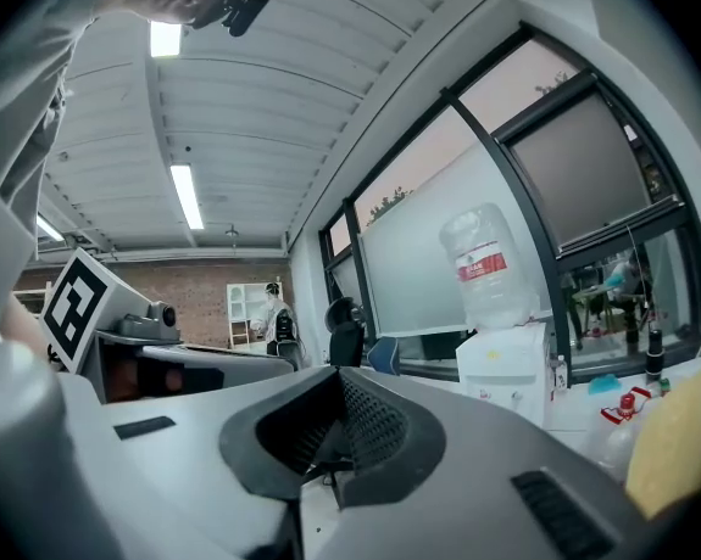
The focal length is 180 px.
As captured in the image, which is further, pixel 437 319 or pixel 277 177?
pixel 277 177

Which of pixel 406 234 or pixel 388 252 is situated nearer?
pixel 406 234

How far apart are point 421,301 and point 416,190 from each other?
1.031 meters

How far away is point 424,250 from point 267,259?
3145mm

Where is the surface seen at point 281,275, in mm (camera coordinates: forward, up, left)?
(3635, 89, 1431)

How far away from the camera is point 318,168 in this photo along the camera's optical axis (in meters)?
2.190

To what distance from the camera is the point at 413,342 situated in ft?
6.759

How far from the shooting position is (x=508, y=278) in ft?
1.684

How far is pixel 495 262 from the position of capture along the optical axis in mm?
537

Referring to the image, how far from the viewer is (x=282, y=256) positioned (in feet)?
12.074

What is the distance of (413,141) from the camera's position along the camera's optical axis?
1.532 meters

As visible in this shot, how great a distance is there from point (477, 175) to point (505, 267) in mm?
985

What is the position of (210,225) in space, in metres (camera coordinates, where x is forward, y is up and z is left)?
(2.600, 0.937, 2.388)

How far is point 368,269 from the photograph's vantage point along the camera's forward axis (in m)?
2.274

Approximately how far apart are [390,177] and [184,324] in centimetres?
397.2

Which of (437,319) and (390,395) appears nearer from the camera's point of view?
(390,395)

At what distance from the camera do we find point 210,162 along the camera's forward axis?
5.091ft
